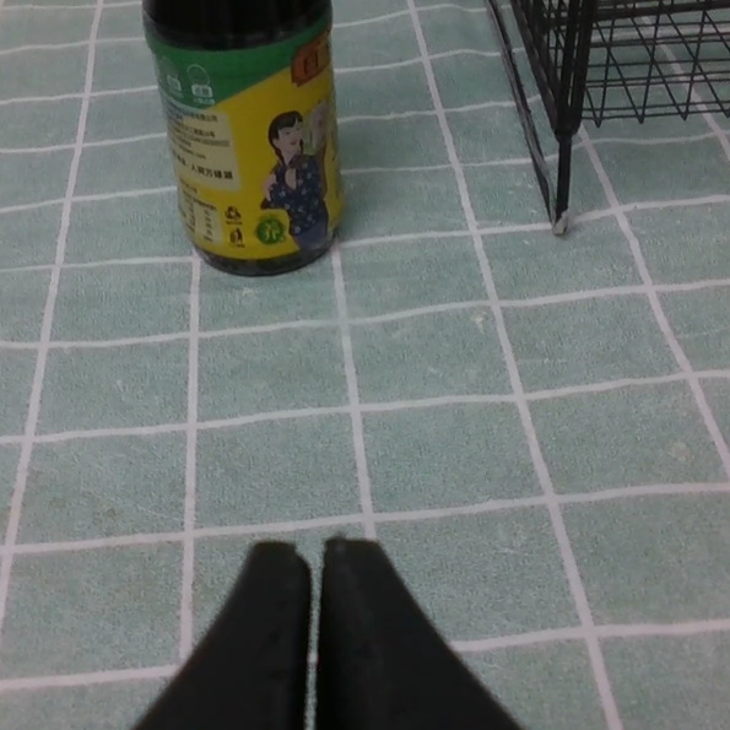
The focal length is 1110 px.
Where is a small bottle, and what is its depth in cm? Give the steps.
Position in the image: (238, 11)
Edges: (159, 86), (331, 76)
Apparent size = √((331 − 159)² + (86 − 76)²) = 172 px
Real size ≈ 5.2 cm
Distance from the camera = focal length × real size / apparent size = 1110 × 5.2 / 172 = 33.6 cm
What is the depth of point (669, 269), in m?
0.359
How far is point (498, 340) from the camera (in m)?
0.342
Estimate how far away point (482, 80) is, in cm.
45.5
